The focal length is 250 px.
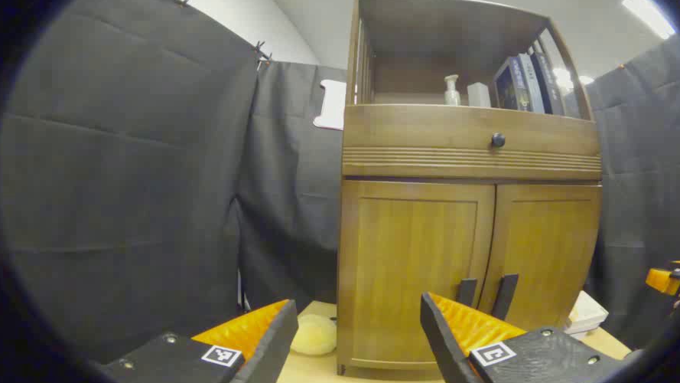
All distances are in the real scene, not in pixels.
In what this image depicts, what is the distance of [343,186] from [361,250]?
157 millimetres

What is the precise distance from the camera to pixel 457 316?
114 mm

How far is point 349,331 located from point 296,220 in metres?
0.655

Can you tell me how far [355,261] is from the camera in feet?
1.646

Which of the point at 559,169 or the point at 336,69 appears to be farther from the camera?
the point at 336,69

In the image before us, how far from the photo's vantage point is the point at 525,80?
1.576 ft

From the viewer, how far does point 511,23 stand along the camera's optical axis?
0.437 meters

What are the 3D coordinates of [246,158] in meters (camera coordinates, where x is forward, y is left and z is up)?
(1.109, 0.452, 0.171)

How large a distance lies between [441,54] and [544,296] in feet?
3.142

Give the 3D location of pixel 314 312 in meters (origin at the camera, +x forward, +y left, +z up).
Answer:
(0.679, 0.085, -0.432)

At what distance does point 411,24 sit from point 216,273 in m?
1.264

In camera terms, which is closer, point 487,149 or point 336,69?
point 487,149

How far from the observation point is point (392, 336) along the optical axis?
1.587 feet

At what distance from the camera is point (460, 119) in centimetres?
44.2

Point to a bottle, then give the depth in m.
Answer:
[452, 90], 0.617 m

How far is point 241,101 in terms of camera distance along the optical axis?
1.065 meters

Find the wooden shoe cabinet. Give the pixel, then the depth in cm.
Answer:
[469, 235], 43.4 cm

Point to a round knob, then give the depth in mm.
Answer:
(497, 140), 414 mm

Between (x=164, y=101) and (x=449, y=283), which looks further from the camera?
(x=164, y=101)

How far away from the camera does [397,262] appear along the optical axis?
18.79 inches
